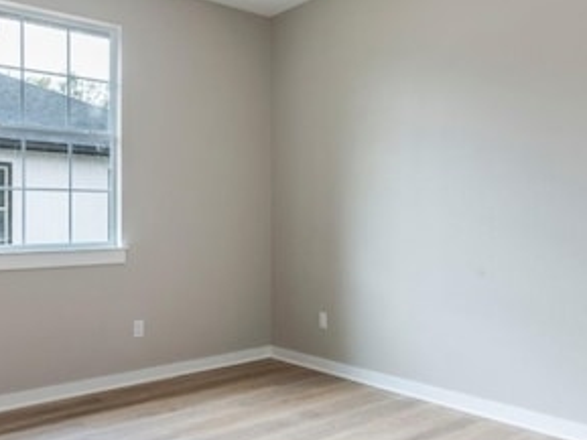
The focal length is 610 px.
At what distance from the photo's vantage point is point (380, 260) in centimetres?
412

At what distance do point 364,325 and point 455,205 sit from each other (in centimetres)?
111

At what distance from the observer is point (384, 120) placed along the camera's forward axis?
409 cm

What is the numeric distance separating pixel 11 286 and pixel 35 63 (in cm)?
138

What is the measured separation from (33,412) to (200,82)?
2485 millimetres

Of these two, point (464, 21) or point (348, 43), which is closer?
point (464, 21)

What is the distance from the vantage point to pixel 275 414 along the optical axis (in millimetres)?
3541

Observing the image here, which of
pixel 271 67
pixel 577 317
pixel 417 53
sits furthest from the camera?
pixel 271 67

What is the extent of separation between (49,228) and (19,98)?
0.82 metres

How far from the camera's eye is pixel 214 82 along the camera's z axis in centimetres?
461

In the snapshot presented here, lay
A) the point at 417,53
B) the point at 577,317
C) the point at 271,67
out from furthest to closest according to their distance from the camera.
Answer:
the point at 271,67
the point at 417,53
the point at 577,317

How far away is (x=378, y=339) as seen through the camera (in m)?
4.13

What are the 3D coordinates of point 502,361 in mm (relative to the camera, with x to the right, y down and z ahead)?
(1184, 803, 3434)

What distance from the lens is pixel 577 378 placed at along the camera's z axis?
3.12 m

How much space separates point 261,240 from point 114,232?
48.2 inches

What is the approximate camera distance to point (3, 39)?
12.1 ft

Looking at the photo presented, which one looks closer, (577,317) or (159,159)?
(577,317)

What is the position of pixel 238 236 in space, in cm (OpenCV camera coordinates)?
(-42, 13, 478)

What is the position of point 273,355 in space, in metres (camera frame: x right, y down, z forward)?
(-0.16, 1.10, 4.95)

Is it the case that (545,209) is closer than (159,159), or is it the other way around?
(545,209)

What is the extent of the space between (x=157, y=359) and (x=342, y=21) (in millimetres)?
2745

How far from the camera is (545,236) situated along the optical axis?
3.24m

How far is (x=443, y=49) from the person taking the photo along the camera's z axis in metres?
3.72
